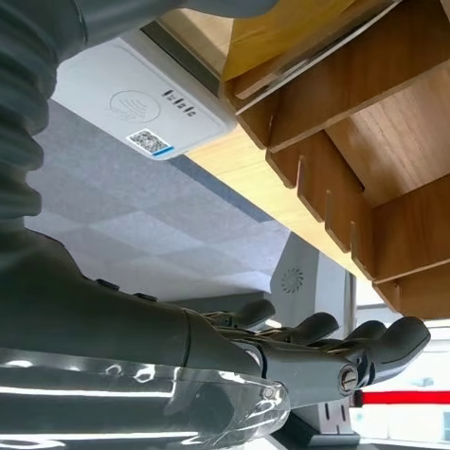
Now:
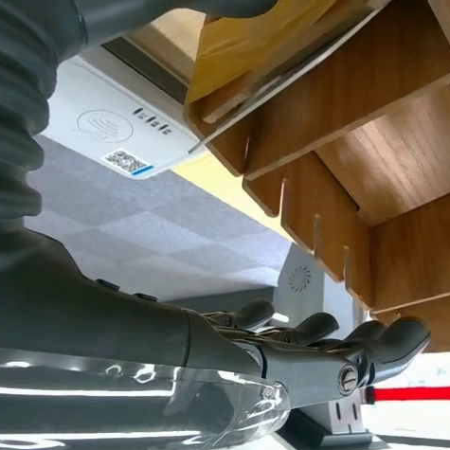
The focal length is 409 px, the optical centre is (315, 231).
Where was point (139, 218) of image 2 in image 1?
[132, 217]
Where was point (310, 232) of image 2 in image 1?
[322, 205]
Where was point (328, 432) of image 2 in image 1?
[316, 432]
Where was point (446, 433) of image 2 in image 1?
[431, 441]
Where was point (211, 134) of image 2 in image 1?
[242, 107]
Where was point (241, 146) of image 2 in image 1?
[265, 122]
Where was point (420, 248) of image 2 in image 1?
[419, 224]
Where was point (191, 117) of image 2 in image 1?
[226, 93]
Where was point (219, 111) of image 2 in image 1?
[251, 88]
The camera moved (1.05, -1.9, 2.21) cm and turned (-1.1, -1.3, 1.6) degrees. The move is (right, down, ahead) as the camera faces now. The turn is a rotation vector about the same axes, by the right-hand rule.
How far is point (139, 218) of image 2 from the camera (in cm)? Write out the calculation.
Same point in image 1: (132, 217)
Lens distortion: small
Corrected for the turn = (132, 217) rotated by (1.1, 1.3, -1.6) degrees = (142, 214)
Disparity in y = 214 - 218 = -4 px, too small to triangulate
Depth by eye ≈ 246.5 cm
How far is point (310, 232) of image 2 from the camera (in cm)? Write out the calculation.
Same point in image 1: (322, 205)
Lens distortion: small
Corrected for the turn = (322, 205) rotated by (1.1, 1.3, -1.6) degrees = (330, 197)
Disparity in y = 197 - 232 = -35 px
Pixels from centre = 197 - 231 = -34 px
Depth = (focal length * move down - pixels from centre * move ahead) / disparity = (409 * (-1.9) - (-34) * 2.21) / (-35) = (-777.1 - (-75.14)) / (-35) = -701.96 / (-35) = 20.1 cm
